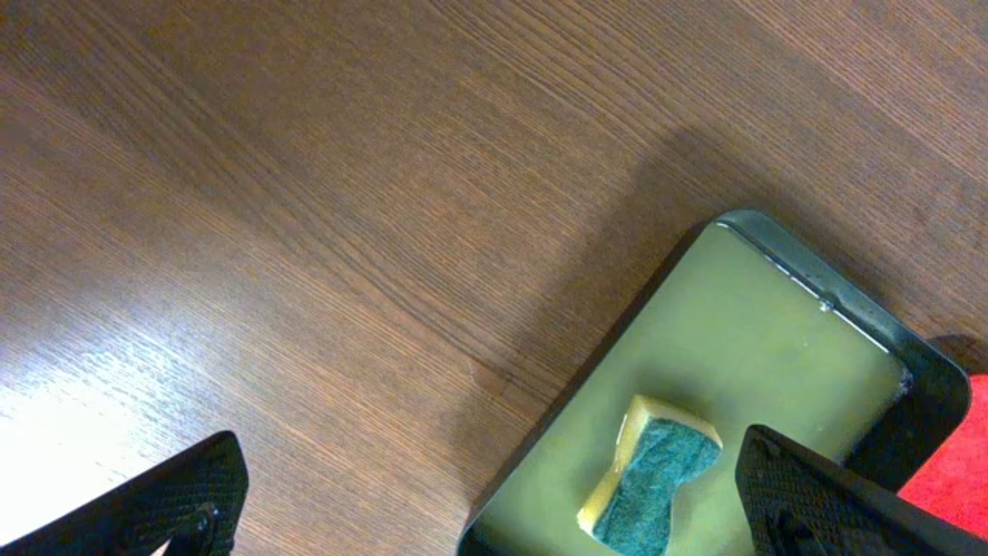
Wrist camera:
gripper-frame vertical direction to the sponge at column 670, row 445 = down
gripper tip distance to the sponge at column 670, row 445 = 9.2 inches
